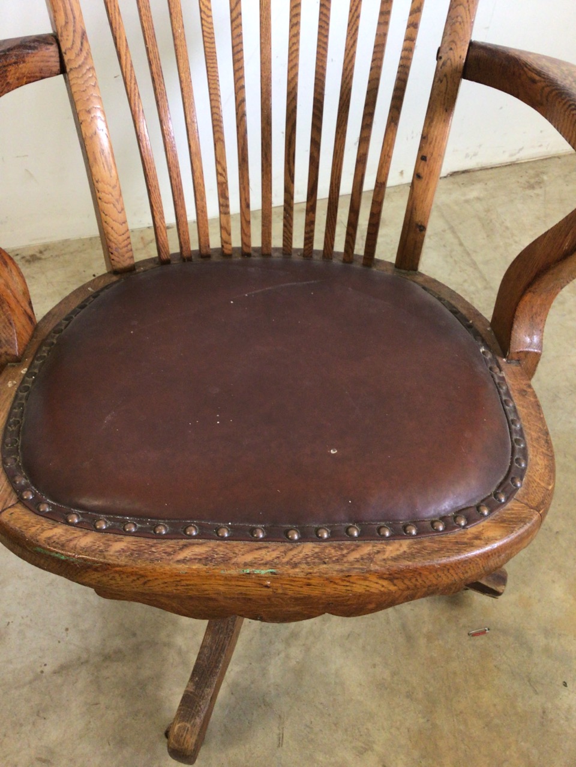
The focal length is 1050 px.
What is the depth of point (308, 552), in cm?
86.4
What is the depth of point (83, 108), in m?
1.00
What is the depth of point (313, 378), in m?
0.95
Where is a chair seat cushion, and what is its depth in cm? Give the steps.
Pixel: (264, 408)
Edge pixels: (26, 404), (513, 408)
Span in pixels = sqrt((513 - 26)**2 + (408 - 404)**2) = 487 px
Physical span ~ 43.0 cm
Depth = focal length * physical span / span in pixels = 1050 * 43.0 / 487 = 92.7 cm
